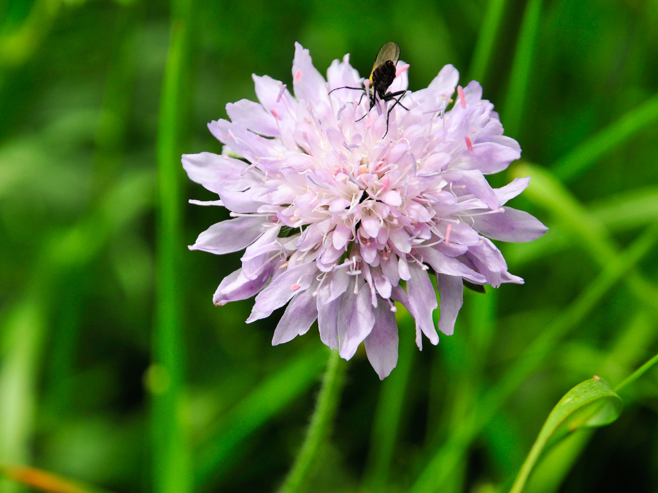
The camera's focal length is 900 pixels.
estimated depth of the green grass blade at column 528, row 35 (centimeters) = 10.2
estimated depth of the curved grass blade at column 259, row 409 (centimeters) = 10.8
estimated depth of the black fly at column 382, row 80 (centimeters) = 8.1
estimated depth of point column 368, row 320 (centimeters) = 7.7
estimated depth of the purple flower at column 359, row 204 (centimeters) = 7.9
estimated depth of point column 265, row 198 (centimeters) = 8.0
